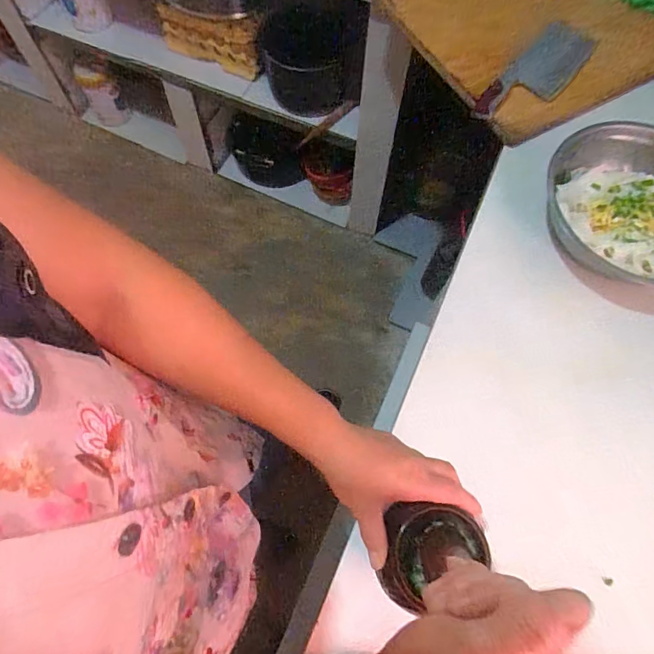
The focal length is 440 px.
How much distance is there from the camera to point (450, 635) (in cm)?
20.1

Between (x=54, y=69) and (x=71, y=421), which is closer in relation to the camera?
(x=71, y=421)

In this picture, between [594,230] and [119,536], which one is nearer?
[119,536]

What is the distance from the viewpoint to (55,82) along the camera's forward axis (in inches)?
59.37

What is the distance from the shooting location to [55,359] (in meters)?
0.162

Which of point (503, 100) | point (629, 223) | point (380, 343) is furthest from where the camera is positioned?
point (380, 343)

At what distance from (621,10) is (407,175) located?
628 millimetres

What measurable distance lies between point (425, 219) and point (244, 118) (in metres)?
0.617

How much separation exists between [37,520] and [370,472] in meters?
0.240

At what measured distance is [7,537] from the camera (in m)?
0.140

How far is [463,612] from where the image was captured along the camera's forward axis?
0.206m

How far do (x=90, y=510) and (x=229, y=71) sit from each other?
1300mm

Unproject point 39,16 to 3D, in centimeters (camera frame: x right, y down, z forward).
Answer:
(-82.8, -89.7, 125.7)

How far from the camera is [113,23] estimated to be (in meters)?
1.222

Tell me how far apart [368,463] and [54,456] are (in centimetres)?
23.6

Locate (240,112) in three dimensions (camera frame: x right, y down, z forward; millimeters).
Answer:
(-250, -622, 1262)

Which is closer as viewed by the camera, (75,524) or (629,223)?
(75,524)

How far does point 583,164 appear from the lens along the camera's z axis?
1.951 feet

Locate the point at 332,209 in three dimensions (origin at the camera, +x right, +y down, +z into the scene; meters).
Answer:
(0.019, -0.402, 1.485)

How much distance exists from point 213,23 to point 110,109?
2.049 feet

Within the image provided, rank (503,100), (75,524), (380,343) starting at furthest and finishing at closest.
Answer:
(380,343)
(503,100)
(75,524)

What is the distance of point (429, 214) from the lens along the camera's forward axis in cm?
132.8

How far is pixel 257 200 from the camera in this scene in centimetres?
149.2
